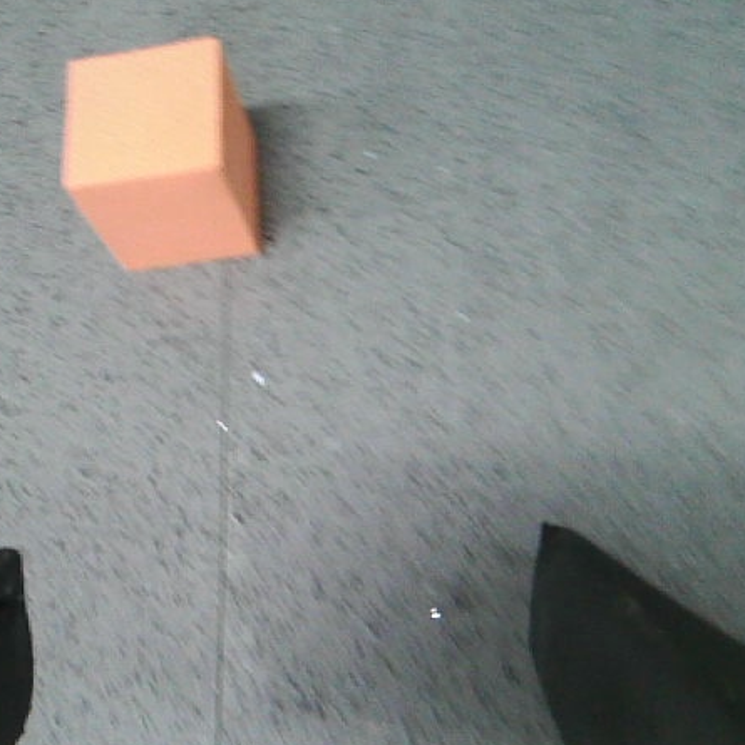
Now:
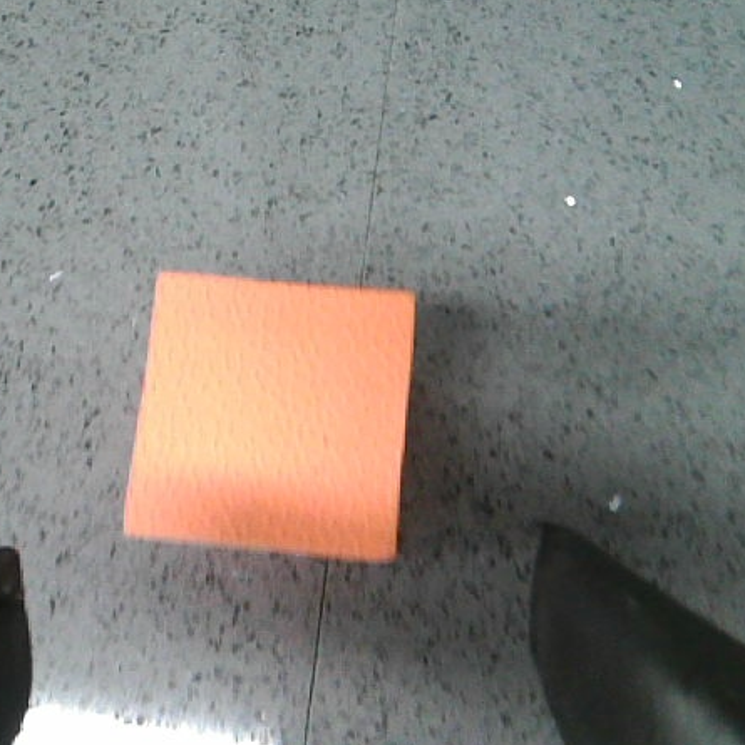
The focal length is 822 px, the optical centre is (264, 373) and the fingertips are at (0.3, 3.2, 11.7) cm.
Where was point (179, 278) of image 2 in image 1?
[82, 61]
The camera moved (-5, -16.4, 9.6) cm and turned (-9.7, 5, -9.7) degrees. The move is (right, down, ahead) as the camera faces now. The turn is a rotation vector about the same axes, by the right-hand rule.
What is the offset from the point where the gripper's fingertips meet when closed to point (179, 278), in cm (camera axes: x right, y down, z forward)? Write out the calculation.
In image 1: (82, 61)
Lens distortion: small
With the camera's turn undone = (82, 61) rotated by (9.7, -5, 9.7) degrees = (60, -156)
Shift in y = -156 - 278 = -434 px
Pixels from centre = -156 - 373 = -529 px
Depth = (focal length * move down - pixels from centre * move ahead) / shift = (822 * (-16.4) - (-529) * 9.6) / (-434) = (-13480.8 - (-5078.4)) / (-434) = -8402.4 / (-434) = 19.4 cm
Right of the camera = (x - centre x) * depth / focal length = (179 - 264) * 19.4 / 822 = -2.0 cm
Down from the camera = (y - centre y) * depth / focal length = (278 - 373) * 19.4 / 822 = -2.2 cm
Offset = (right, down, depth) - fingertips = (-2.0, -2.2, 19.4) - (0.3, 3.2, 11.7) = (-2.3, -5.4, 7.7) cm
If I closed now, would that point be between the fingertips? no
